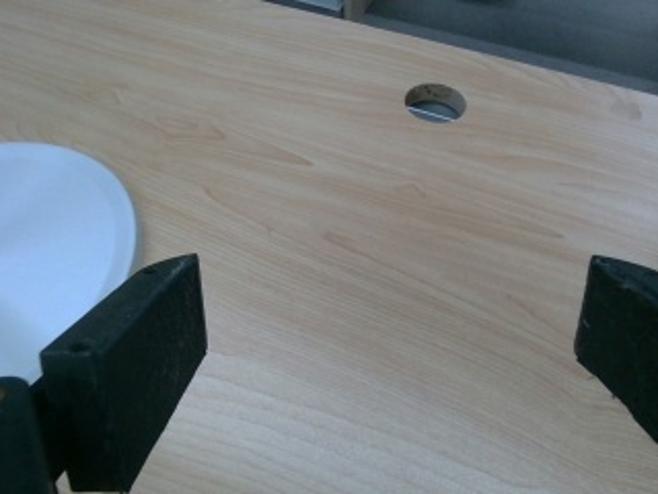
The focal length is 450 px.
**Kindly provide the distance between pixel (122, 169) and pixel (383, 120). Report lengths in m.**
Best guess: 0.196 m.

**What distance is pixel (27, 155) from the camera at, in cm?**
Its depth is about 31.5 cm.

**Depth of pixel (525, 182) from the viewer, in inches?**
The camera is 12.2 in from pixel (525, 182).

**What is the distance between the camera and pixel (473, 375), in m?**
About 0.233 m from the camera.

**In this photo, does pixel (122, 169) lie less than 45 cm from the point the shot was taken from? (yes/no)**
yes

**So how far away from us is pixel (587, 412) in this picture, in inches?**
Looks like 8.7 in.

